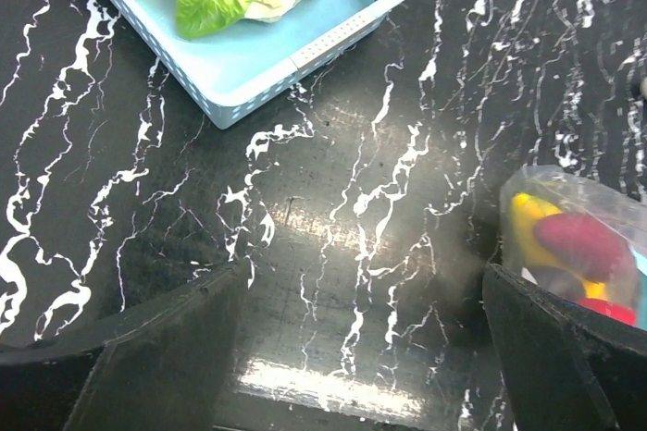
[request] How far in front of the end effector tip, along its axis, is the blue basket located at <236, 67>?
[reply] 24.8 cm.
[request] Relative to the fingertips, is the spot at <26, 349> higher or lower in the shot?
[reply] Lower.
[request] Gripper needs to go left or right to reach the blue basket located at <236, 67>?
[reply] Left.
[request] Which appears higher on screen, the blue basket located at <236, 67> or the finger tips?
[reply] The blue basket located at <236, 67>.
